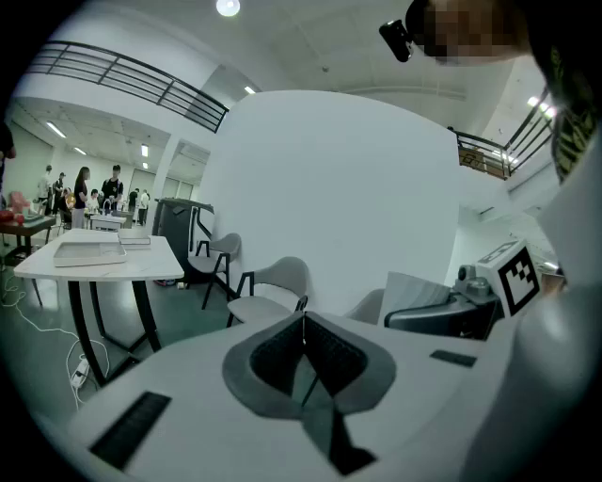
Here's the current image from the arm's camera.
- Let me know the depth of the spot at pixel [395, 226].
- 0.81m
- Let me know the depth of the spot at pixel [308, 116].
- 1.26m
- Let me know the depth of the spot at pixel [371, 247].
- 0.89m
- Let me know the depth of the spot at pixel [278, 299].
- 1.25m
